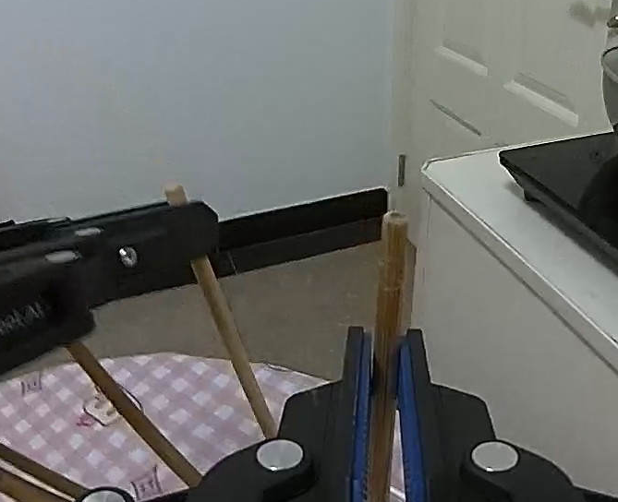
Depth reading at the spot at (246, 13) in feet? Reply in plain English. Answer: Approximately 4.8 ft.
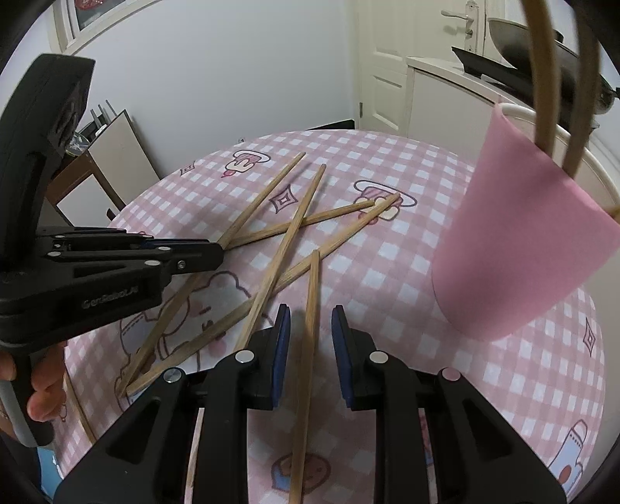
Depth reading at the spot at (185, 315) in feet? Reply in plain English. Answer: Approximately 0.5 ft.
